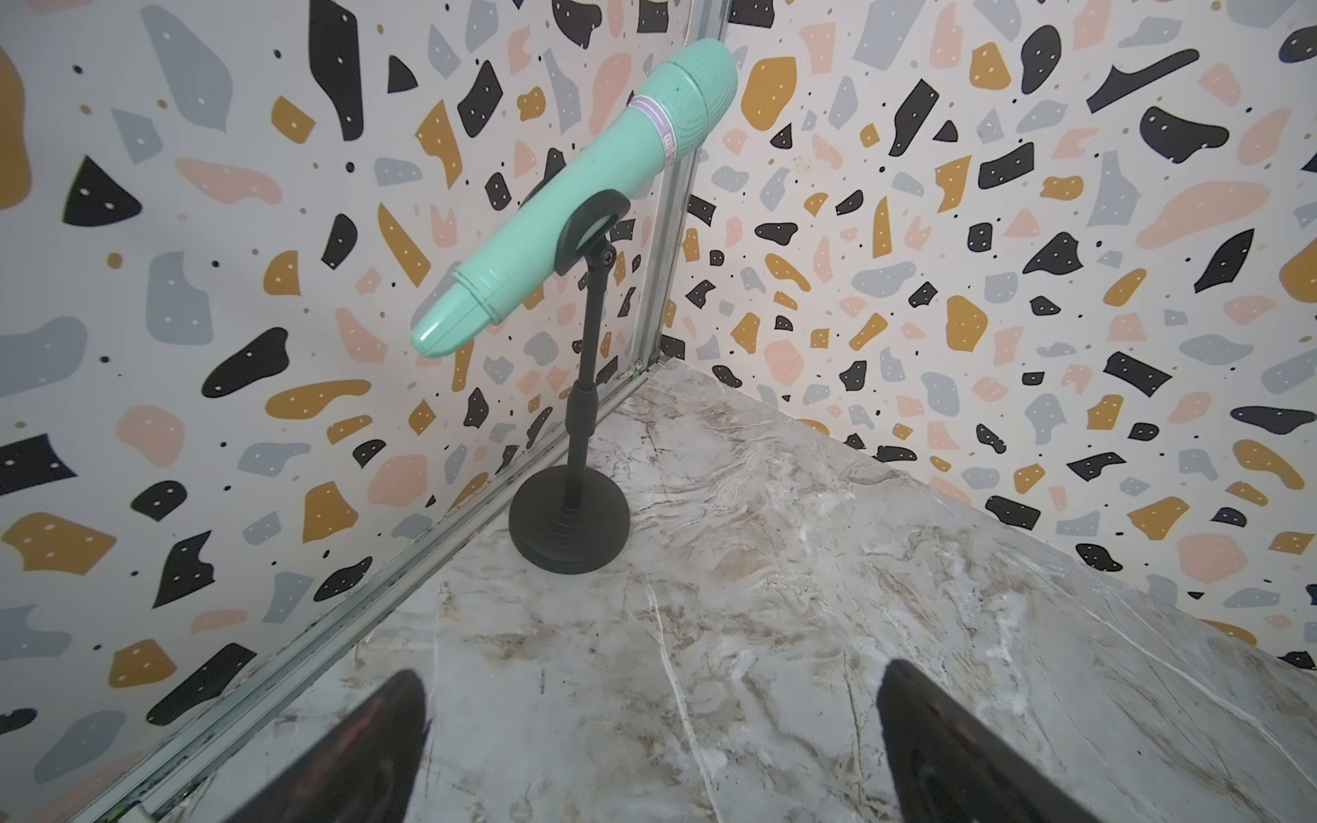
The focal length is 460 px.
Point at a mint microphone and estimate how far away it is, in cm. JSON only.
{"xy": [674, 112], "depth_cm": 24.6}
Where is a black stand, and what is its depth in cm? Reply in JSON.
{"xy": [569, 516], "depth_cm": 42.4}
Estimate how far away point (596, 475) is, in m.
0.469
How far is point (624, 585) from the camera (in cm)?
40.6
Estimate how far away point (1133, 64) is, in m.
0.365
